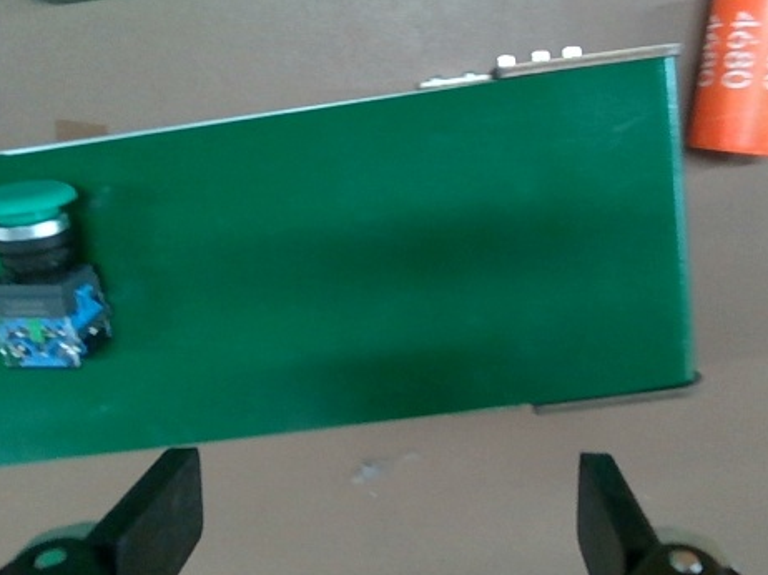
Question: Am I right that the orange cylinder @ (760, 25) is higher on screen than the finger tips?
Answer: Yes.

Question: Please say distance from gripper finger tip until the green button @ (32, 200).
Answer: Distance is 8.2 inches.

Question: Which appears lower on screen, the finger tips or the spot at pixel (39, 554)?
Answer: In the image, the spot at pixel (39, 554) appears lower than the finger tips.

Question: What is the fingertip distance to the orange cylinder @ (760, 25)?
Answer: Roughly 10.3 inches.

